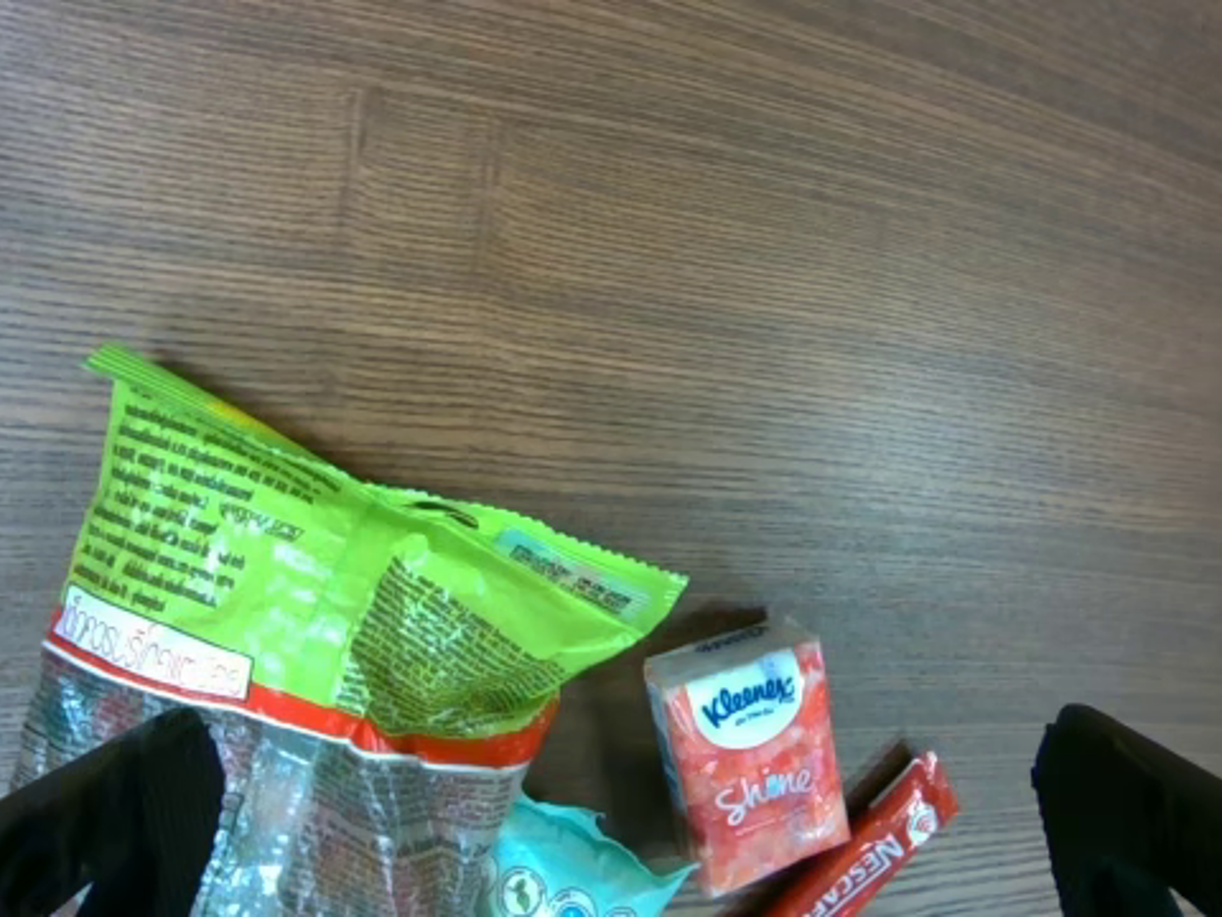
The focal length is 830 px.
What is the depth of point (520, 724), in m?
0.211
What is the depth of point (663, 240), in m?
0.250
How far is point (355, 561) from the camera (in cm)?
18.6
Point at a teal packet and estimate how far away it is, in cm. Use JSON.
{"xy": [566, 874], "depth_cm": 23.0}
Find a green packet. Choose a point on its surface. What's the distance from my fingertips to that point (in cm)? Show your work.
Where the fingertips would meet: at (624, 753), depth ≈ 9.5 cm
Green packet: at (367, 612), depth ≈ 18.5 cm
Forward = object depth − fingertip depth = 18.5 − 9.5 = 9.0 cm
Right of the fingertips ≈ -5.8 cm
Down from the fingertips ≈ 0.0 cm
Distance = √(forward² + right² + down²) = √(9.0² + (-5.8)² + 0.0²) = 10.7 cm
